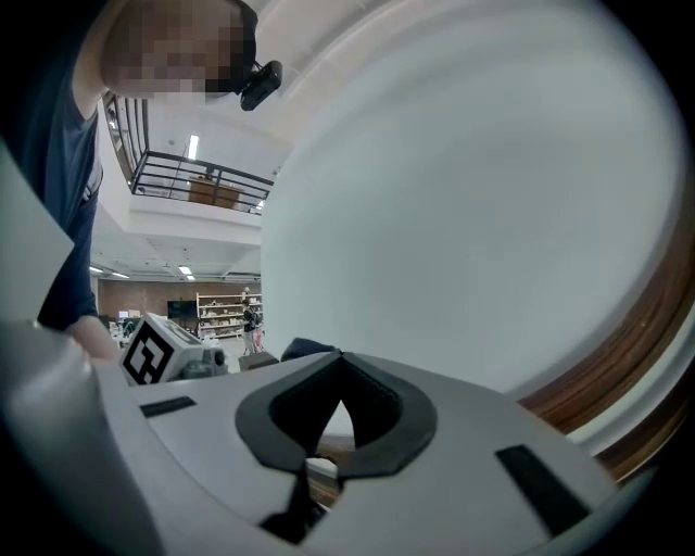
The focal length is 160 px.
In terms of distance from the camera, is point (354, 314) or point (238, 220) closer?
point (354, 314)

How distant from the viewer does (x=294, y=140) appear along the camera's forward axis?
12.524 ft

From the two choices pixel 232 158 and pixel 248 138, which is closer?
pixel 248 138

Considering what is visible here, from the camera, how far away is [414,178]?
27.2 centimetres

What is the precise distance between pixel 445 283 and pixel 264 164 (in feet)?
20.568

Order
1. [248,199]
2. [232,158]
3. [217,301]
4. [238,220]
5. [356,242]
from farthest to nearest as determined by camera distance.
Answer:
[217,301] → [232,158] → [248,199] → [238,220] → [356,242]

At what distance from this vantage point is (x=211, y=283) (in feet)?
20.607

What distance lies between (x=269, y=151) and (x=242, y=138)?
35.69 inches

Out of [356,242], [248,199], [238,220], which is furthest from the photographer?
[248,199]

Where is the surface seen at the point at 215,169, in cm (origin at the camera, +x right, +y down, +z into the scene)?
(-227.8, -181.0, 209.3)

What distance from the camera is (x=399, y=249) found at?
29.7 centimetres

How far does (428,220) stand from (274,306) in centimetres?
64.8

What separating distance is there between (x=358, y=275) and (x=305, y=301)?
0.223 m

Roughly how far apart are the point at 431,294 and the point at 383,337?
0.418ft

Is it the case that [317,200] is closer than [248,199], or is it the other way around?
[317,200]

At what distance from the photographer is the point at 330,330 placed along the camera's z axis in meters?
0.419

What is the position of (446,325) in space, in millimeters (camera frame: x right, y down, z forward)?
(160, 82, 236)

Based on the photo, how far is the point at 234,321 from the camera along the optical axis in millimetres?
6644

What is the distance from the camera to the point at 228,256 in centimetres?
289.8

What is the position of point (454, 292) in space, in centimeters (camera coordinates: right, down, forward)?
(16.8, 2.8, 23.1)

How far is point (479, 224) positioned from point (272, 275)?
2.326ft

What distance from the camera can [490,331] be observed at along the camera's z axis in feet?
0.628

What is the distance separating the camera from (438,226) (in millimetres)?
248
